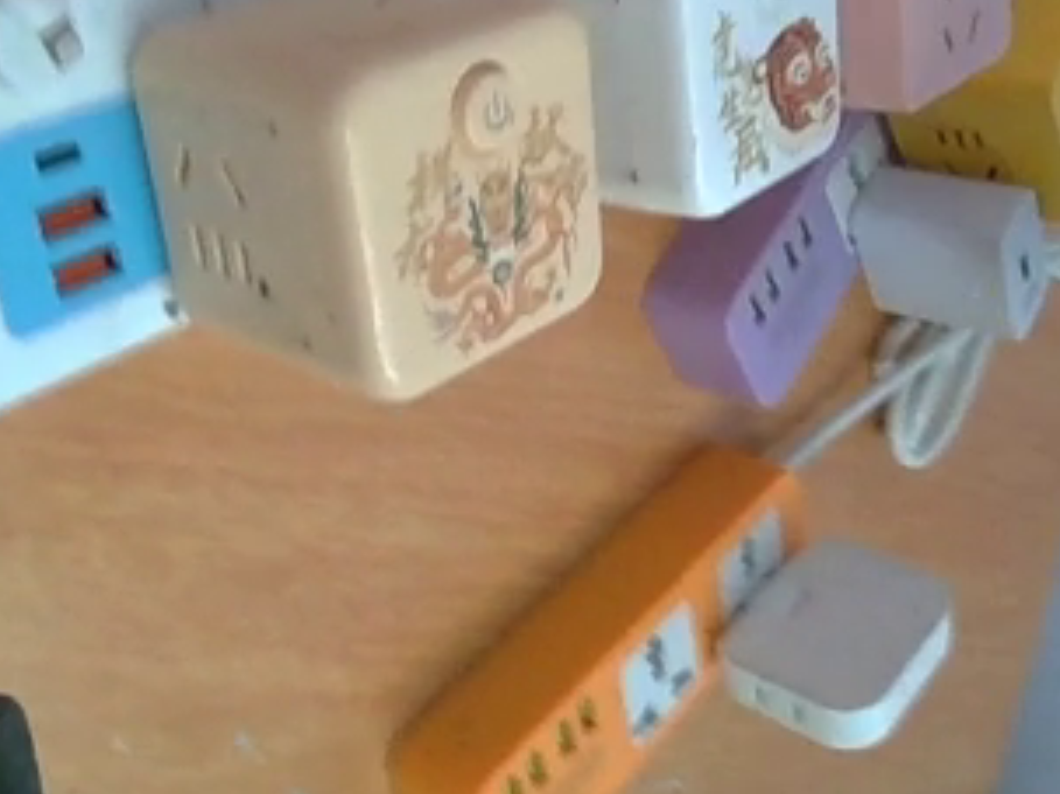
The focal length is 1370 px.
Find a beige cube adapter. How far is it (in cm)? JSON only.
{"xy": [372, 148], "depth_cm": 20.0}
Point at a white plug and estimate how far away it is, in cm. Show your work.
Location: (837, 645)
Opposite edges: (755, 599), (924, 684)
Size in the image = sqrt((924 - 755)^2 + (684 - 599)^2) = 189 px
Real size ≈ 5.6 cm
Distance from the camera = focal length * real size / size in the image = 1370 * 5.6 / 189 = 40.6 cm
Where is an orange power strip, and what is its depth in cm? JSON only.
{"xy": [519, 753], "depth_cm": 35.6}
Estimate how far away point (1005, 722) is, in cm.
75.3
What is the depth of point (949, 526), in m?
0.63
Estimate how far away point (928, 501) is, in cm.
60.6
